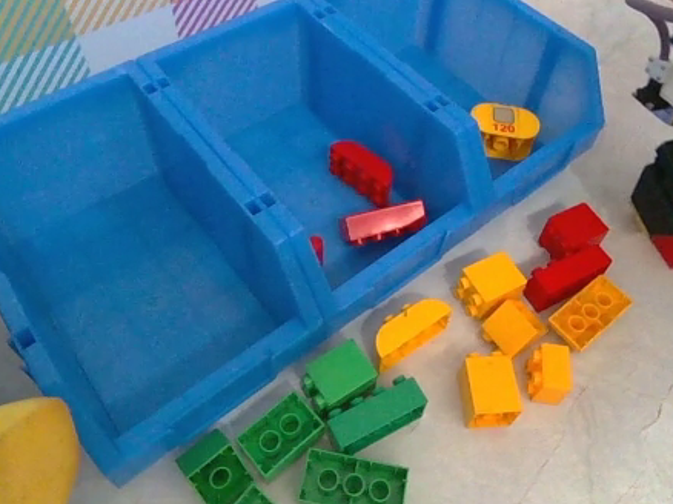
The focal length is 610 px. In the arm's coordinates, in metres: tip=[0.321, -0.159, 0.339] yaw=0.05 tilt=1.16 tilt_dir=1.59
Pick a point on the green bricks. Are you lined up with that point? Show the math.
Green bricks: pixel (349, 484)
Spot straight below the gripper: below the picture
Error right in the picture ≈ 0.004 m
Error up in the picture ≈ 0.074 m
Picture right, in the arm's axes = (cos(yaw), sin(yaw)) = (cos(0.05), sin(0.05)) = (0.999, 0.050)
Picture up, in the arm's axes = (-sin(yaw), cos(yaw)) = (-0.050, 0.999)
Move = error right × picture right + error up × picture up = 0.004 × (0.999, 0.050) + 0.074 × (-0.050, 0.999) = (0.000, 0.074) m
Target = tip + move = (0.321, -0.159) + (0.000, 0.074) = (0.321, -0.085) m
Length of the move = √(0.000² + 0.074²) = 0.074 m
Lined up (within 0.02 m)? 0.074 ≥ 0.02, so no
